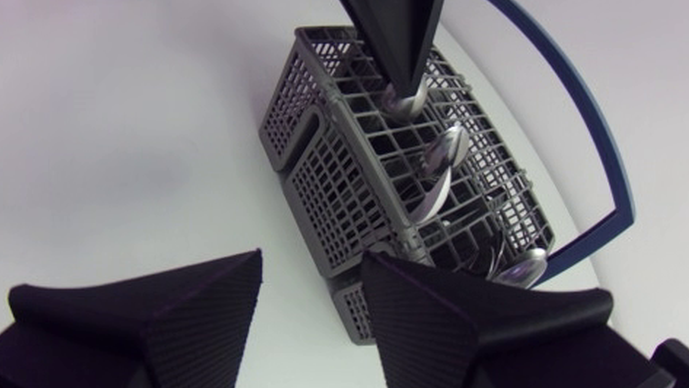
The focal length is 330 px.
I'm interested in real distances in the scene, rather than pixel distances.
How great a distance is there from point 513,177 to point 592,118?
0.359ft

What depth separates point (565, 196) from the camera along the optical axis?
534 mm

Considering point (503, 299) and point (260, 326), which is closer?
point (503, 299)

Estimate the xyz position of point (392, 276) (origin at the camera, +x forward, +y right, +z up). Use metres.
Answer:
(0.100, 0.015, -0.026)

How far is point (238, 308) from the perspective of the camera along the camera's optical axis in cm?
10.6

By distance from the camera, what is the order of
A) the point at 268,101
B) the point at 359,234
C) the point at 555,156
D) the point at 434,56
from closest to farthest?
the point at 359,234
the point at 434,56
the point at 268,101
the point at 555,156

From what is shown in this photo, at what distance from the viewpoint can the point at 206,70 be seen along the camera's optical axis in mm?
300

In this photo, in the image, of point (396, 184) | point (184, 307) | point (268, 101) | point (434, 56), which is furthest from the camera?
point (268, 101)

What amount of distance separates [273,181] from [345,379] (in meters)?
0.18

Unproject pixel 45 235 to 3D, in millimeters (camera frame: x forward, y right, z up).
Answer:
(168, -217, -36)

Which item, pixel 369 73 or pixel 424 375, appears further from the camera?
pixel 369 73

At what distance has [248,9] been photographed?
1.226ft

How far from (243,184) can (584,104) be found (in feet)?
0.82

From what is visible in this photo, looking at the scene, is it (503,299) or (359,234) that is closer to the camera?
(503,299)

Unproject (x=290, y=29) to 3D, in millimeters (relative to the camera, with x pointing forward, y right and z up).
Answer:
(388, -67, 212)

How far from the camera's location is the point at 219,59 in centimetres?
31.4

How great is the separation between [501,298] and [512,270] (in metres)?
0.10

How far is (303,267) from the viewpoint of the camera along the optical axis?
0.26 metres

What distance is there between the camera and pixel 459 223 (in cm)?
18.7

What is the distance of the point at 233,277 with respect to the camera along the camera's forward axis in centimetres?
9.9

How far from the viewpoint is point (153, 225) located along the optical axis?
0.22 m

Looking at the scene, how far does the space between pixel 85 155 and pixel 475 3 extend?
69.6 cm

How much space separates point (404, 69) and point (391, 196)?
6.7cm
